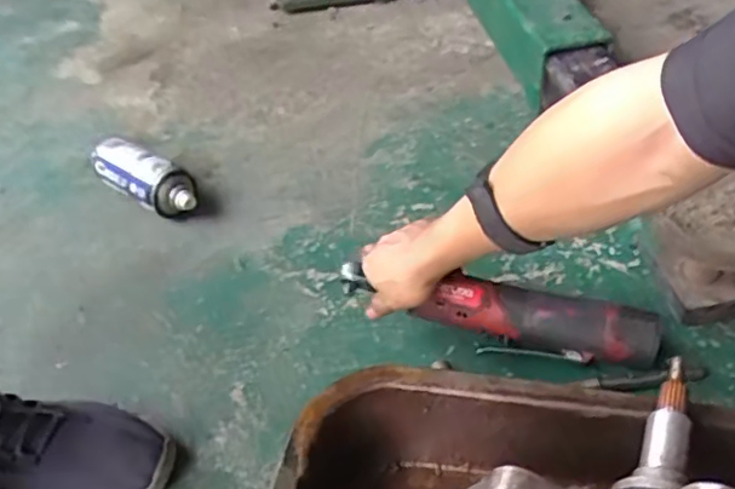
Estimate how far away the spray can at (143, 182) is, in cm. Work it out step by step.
Edges: (92, 151), (197, 205)
Physical span ≈ 14.6 cm
Span in the image = √((197 - 92)² + (205 - 151)²) = 118 px
Focal length ≈ 670 px
Distance = focal length × physical span / span in the image = 670 × 14.6 / 118 = 82.9 cm
